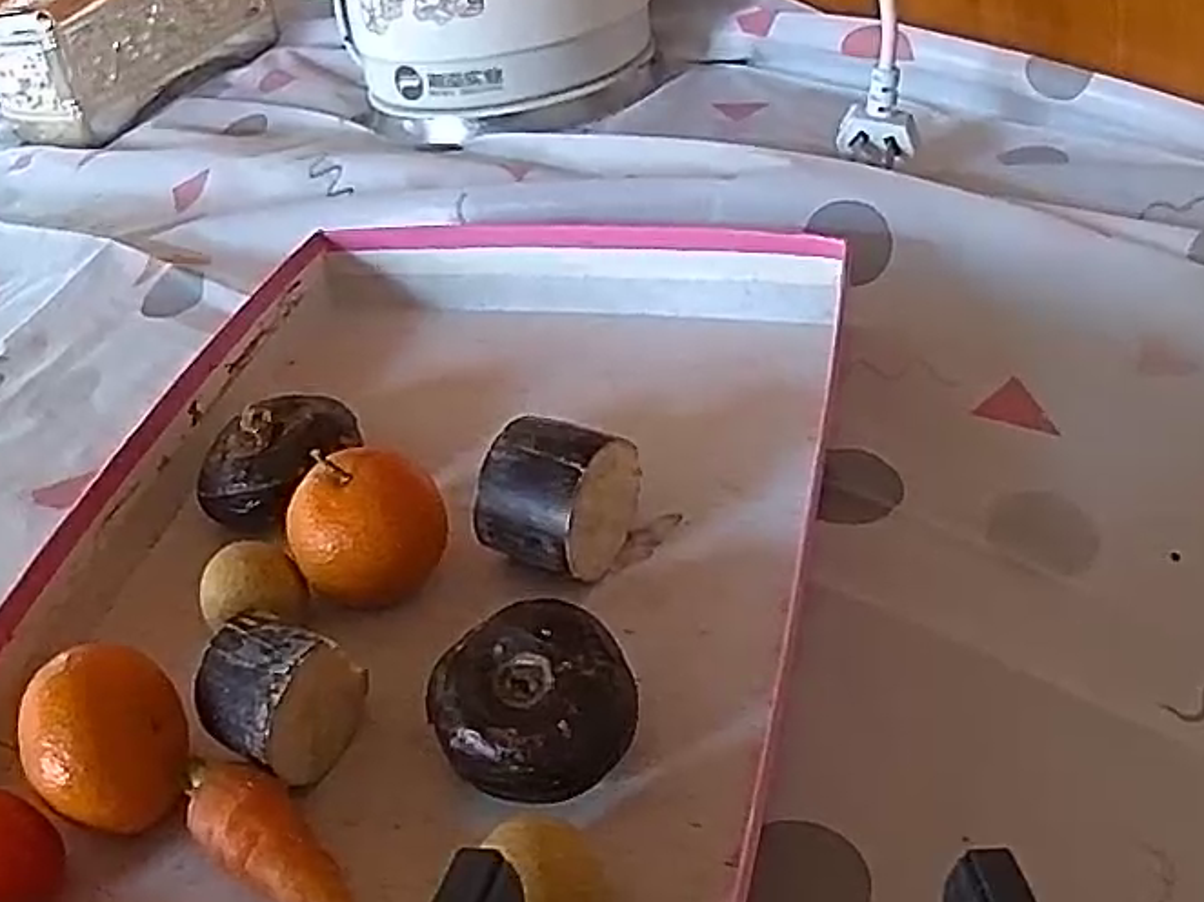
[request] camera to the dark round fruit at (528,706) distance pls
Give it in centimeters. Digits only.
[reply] 21.7
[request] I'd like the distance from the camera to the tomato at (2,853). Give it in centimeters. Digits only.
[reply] 19.0
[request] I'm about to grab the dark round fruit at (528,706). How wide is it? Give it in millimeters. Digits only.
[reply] 42
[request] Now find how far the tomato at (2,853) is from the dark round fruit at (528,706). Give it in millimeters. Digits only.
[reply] 117
